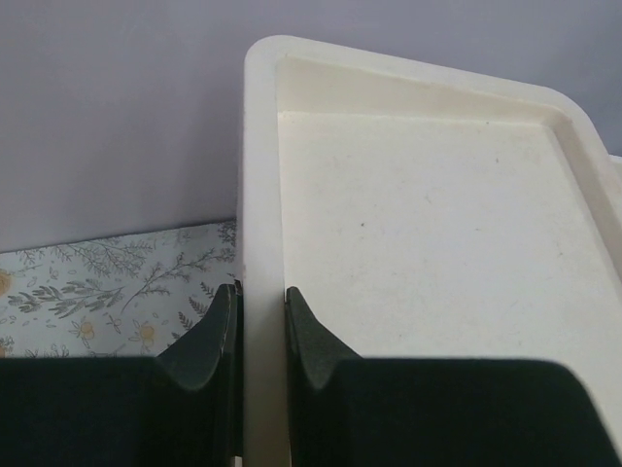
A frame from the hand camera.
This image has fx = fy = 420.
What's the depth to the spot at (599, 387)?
Somewhere near 18cm.
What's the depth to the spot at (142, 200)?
Somewhere near 39cm.
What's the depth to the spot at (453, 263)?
Somewhere near 19cm.
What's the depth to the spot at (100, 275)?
Somewhere near 41cm.
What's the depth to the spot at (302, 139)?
Somewhere near 20cm.
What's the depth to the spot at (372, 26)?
Somewhere near 28cm.
